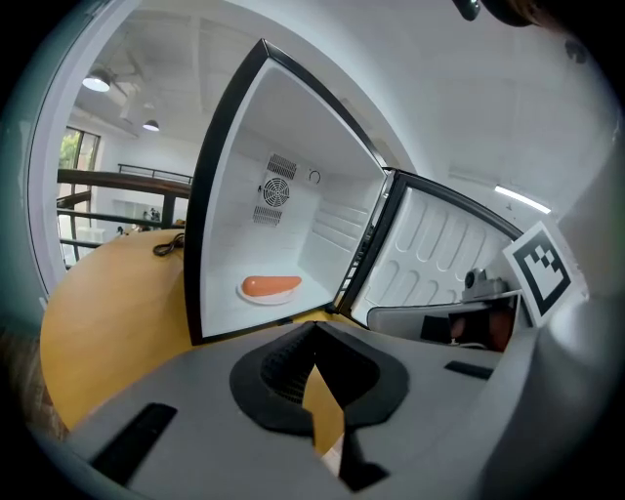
I need to know: is point (286, 274) over 300 mm from the camera?
=> yes
What depth would a depth sensor at the camera report for the plate near (259, 300)? Measure in mm. No need to be exact.
=> 327 mm
Which of these two is further from the camera: the sausage near (271, 284), point (187, 220)?
=> the sausage near (271, 284)
Tell me the distance between the sausage near (271, 284) and point (384, 178). Measure in mm. No need to be exact.
=> 412 mm
Camera distance of point (241, 202)? Measure in mm. No need to be exact.
=> 349 mm
Please tell me the depth of point (258, 299) as seen from the camera. Measure in mm. No need to be exact.
=> 328 mm
